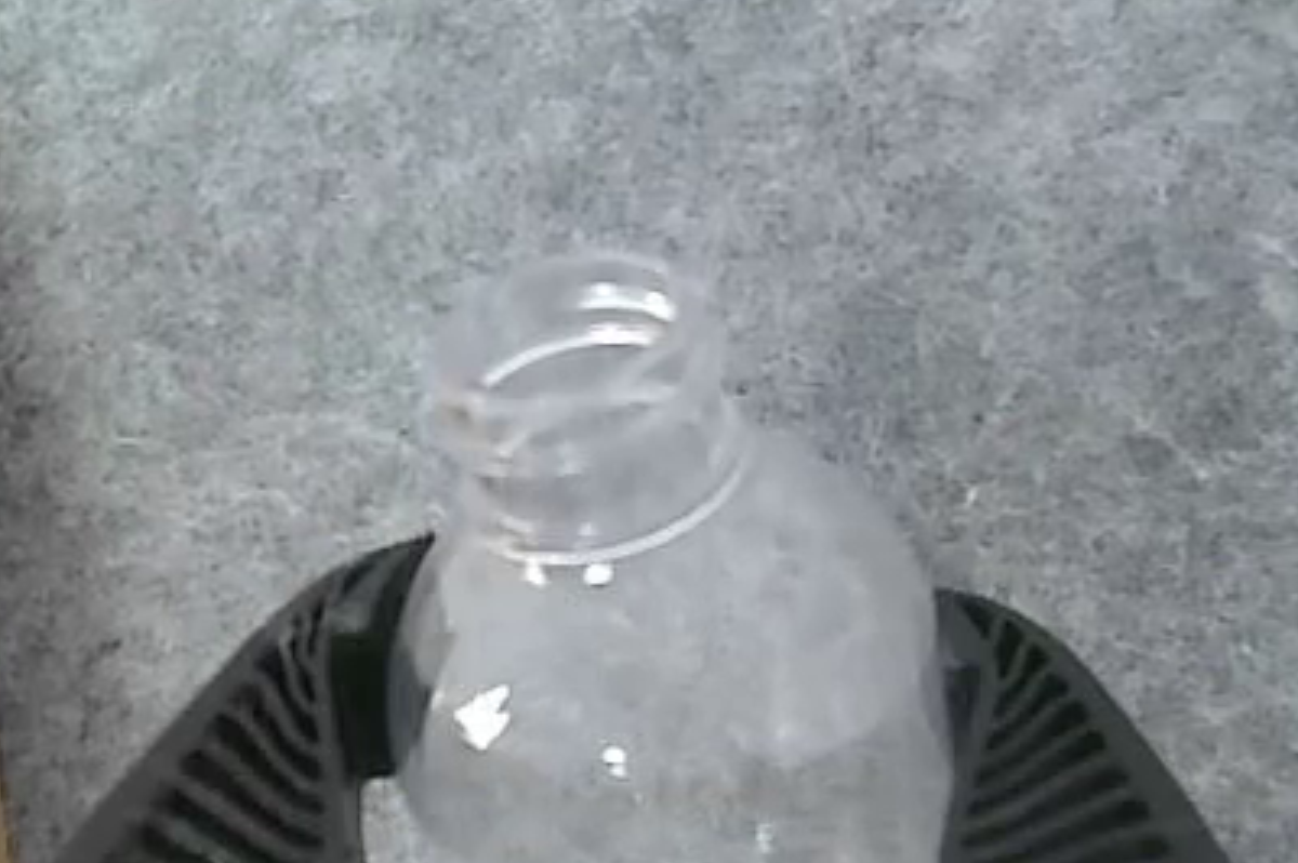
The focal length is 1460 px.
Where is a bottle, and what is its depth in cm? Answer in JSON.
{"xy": [670, 721], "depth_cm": 11.9}
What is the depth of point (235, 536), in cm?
23.7
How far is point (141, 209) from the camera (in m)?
0.266
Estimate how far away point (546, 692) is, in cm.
12.0
